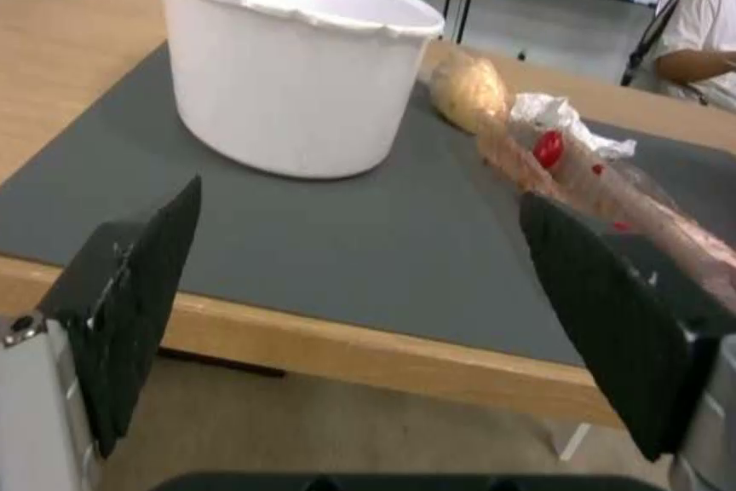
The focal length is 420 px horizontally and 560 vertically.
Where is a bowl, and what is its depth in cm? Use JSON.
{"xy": [293, 66], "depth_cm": 26.1}
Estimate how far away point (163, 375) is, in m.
1.122
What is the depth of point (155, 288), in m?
0.098
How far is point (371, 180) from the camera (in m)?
0.328
